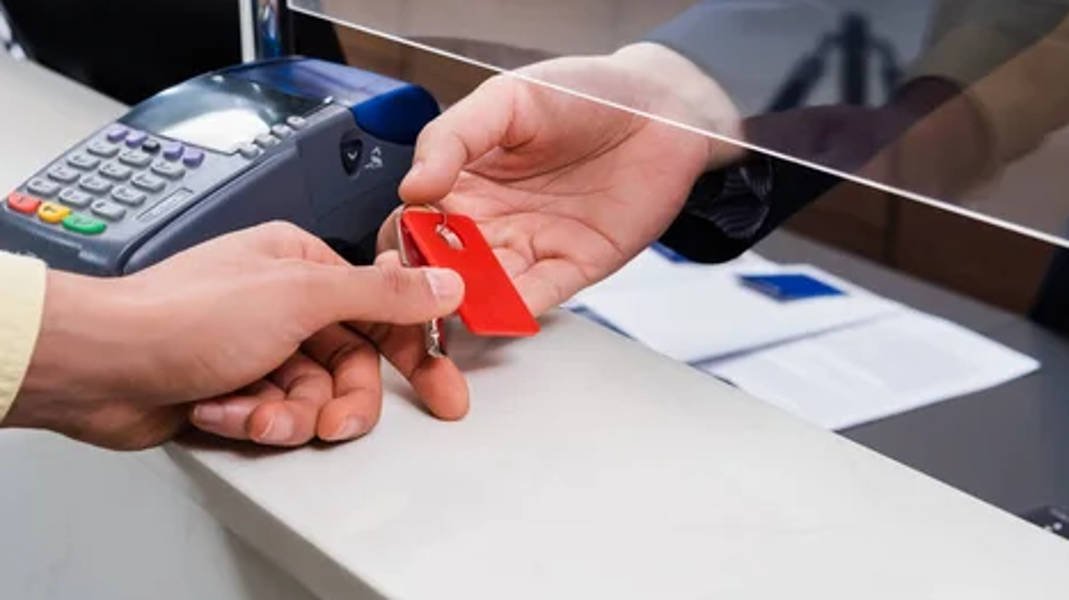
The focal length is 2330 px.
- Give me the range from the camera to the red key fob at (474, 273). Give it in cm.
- 97.5 cm
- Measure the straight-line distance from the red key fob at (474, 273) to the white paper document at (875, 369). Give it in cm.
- 21.7 cm
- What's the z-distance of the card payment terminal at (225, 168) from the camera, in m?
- 1.000 m
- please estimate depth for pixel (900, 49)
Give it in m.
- 0.926 m
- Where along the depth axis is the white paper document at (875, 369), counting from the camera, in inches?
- 42.4 in
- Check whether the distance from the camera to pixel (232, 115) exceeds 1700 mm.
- No
